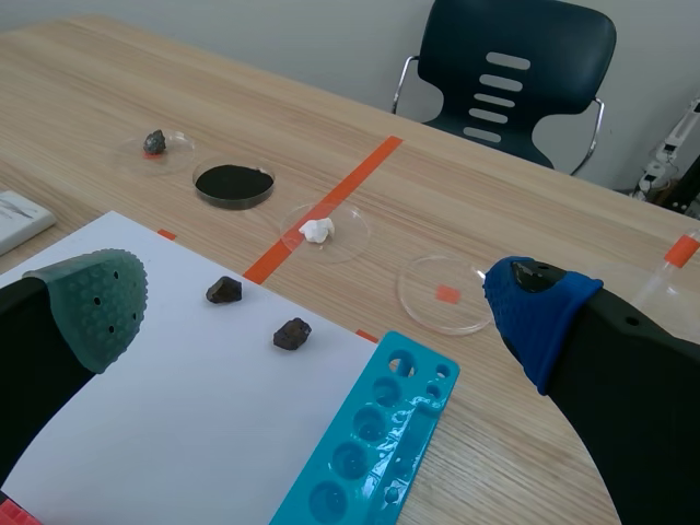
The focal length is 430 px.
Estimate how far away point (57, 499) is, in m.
0.248
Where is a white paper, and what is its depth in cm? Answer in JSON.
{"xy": [200, 427], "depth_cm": 28.7}
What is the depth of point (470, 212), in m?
0.491
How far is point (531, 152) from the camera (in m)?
1.192
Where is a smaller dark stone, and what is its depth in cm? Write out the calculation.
Position in the image: (292, 334)
Opposite edges: (280, 347), (304, 323)
Span in the image = √((304 − 280)² + (347 − 323)²) = 34 px
Actual span ≈ 2.6 cm
Depth = focal length × actual span ÷ span in the image = 430 × 2.6 ÷ 34 = 32.9 cm
